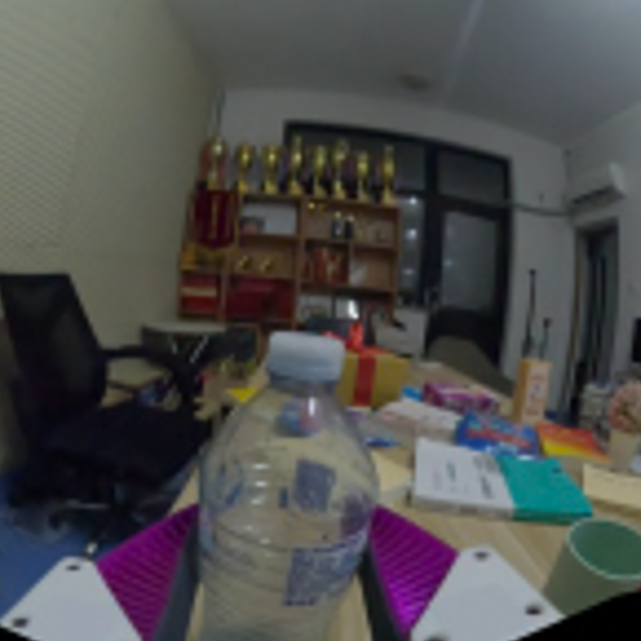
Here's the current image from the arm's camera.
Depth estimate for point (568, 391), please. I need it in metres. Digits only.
3.692
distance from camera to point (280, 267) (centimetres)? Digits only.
340.8
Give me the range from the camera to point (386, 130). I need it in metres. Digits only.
3.543
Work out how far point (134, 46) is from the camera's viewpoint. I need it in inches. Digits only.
66.1
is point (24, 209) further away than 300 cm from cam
No.
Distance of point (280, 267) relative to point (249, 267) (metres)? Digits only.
0.275
